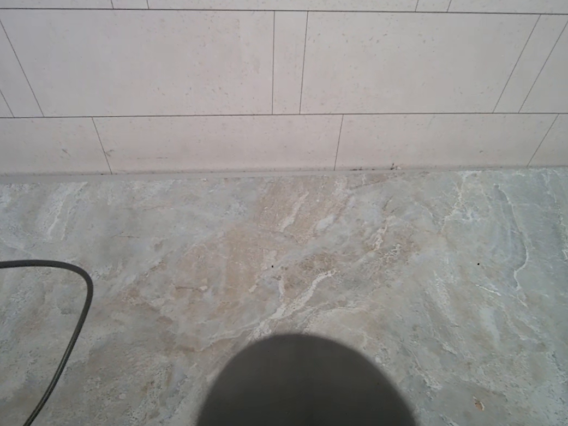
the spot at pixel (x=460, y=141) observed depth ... 55.0cm
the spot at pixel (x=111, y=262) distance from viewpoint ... 41.6cm
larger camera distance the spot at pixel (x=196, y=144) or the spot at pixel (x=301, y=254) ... The spot at pixel (x=196, y=144)
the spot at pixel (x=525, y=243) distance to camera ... 46.3cm
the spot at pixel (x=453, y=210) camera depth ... 49.3cm
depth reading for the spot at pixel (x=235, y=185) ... 50.4cm
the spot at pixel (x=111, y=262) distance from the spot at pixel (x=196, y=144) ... 19.1cm
